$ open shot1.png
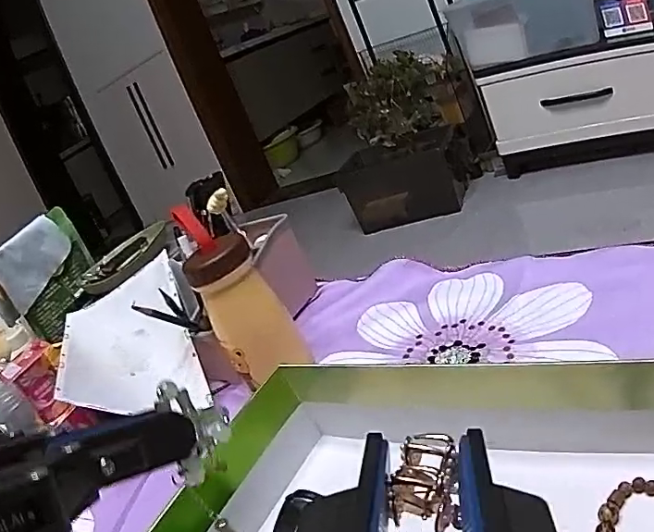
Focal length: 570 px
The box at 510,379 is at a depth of 29.5 cm.
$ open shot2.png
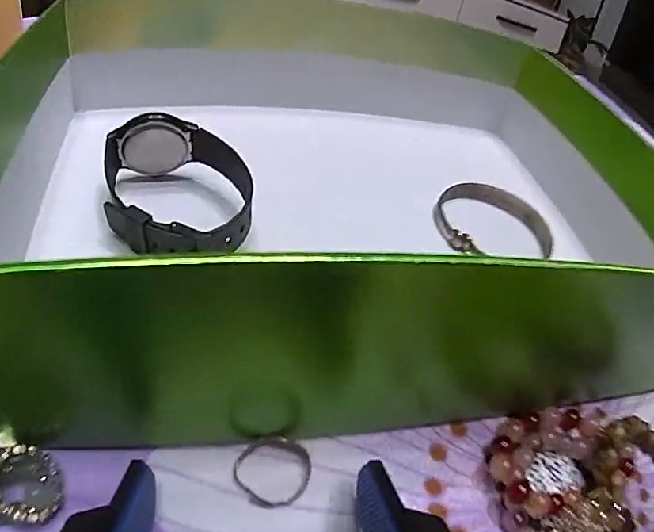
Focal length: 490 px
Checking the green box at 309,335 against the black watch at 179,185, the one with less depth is the green box.
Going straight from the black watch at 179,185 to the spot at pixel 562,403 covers 18.1 cm.
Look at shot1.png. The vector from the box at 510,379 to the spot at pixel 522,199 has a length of 152.9 cm.
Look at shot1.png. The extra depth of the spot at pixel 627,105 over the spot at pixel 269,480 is 116.3 cm.
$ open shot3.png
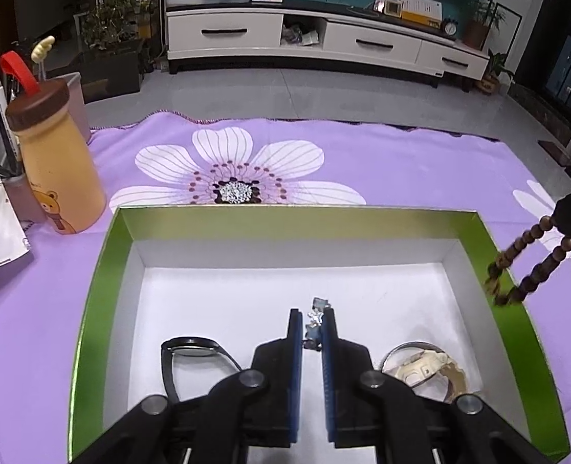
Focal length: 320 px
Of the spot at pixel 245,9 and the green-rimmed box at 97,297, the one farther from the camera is the spot at pixel 245,9.
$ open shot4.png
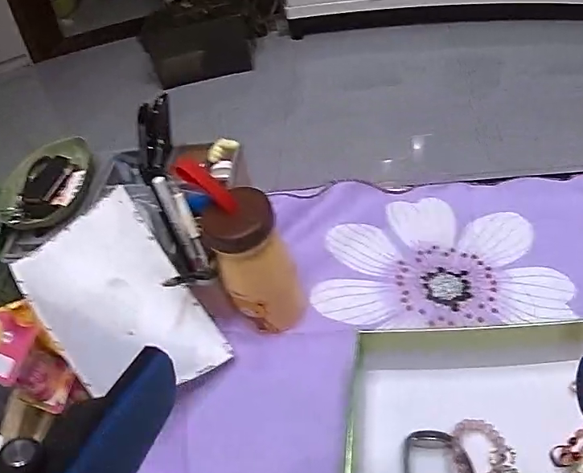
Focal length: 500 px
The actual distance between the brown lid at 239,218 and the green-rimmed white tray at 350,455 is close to 20.1 cm.
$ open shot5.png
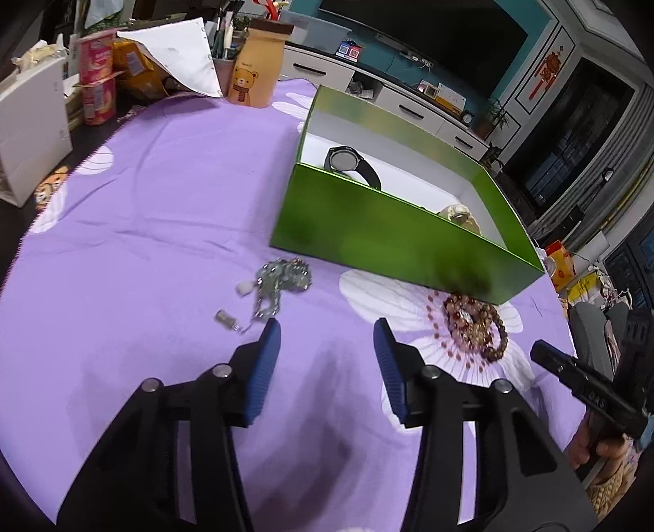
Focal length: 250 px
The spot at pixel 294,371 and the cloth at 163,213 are 14.7 cm apart.
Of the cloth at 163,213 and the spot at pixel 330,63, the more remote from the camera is the spot at pixel 330,63.
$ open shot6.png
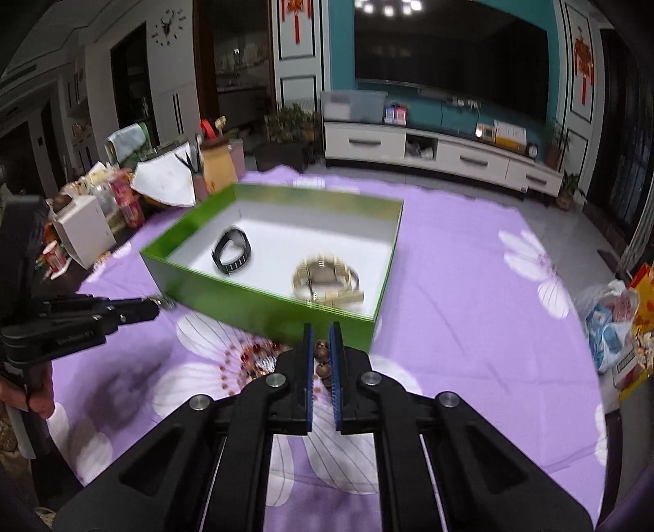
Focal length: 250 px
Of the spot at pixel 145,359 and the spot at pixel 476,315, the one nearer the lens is the spot at pixel 145,359.
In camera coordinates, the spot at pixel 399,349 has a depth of 22.9 cm.
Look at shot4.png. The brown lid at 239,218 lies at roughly 39.8 cm from the camera.
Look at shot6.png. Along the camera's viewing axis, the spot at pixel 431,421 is 5.9 cm out.
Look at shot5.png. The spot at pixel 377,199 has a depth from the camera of 14.2 cm.
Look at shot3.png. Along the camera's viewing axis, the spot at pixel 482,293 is 21.0 cm out.
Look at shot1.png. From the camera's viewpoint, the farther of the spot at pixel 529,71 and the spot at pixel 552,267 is the spot at pixel 529,71.
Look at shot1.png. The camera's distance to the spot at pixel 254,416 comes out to 37.5 cm.
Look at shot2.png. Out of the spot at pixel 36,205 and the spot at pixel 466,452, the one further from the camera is the spot at pixel 36,205.
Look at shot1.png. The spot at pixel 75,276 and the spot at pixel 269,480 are 47.9 cm apart.
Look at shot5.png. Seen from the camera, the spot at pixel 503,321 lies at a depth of 23.9 cm.
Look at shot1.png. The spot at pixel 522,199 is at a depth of 171.0 cm.
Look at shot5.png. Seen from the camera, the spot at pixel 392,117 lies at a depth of 27.6 cm.
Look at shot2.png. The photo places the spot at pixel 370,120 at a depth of 28.5 cm.
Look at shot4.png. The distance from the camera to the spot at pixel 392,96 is 147.3 cm.
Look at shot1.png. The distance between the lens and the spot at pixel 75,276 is 72.2 cm.
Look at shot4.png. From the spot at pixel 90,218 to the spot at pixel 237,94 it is 123.7 cm.
